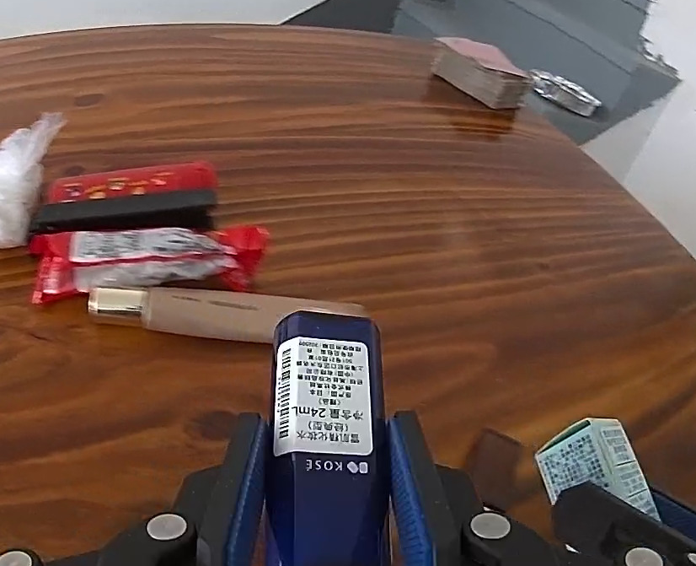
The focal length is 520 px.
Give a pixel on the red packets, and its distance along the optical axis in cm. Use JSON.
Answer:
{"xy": [154, 256], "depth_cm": 22.1}

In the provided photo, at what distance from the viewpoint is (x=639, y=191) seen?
1331 millimetres

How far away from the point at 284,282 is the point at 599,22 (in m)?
1.680

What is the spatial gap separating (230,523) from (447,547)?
37mm

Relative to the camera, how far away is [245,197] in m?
0.309

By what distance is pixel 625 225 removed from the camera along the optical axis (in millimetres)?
410

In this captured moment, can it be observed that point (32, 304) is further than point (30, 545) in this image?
Yes

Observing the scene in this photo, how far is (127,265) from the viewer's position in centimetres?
21.6

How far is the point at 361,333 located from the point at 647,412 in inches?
8.48

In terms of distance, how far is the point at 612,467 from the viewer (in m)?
0.129

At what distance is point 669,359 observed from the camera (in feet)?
0.952

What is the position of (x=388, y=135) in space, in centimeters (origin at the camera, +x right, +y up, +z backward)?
(3.4, 12.2, -41.5)

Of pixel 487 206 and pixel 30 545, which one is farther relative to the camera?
pixel 487 206

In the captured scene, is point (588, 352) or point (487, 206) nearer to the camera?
point (588, 352)

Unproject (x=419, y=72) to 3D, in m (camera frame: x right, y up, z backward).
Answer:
(0.084, 0.242, -0.561)

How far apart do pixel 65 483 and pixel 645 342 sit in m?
0.330

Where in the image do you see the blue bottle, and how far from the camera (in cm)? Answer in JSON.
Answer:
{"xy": [325, 456], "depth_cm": 11.0}

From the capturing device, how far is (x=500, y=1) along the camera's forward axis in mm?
1540

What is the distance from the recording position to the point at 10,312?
8.22 inches
